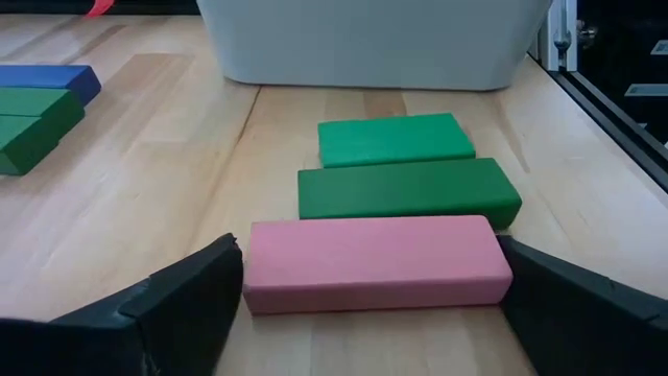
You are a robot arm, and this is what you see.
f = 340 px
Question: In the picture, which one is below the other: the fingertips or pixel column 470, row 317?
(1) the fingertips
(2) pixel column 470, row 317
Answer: (2)

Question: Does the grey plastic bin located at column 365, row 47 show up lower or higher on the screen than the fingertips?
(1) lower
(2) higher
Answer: (2)

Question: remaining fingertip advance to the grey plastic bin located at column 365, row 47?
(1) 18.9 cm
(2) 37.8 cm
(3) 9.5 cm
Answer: (3)

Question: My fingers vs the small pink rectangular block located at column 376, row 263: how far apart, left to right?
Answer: Right: 0.1 cm

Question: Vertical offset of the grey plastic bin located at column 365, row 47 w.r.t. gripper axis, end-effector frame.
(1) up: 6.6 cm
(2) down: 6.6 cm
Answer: (1)

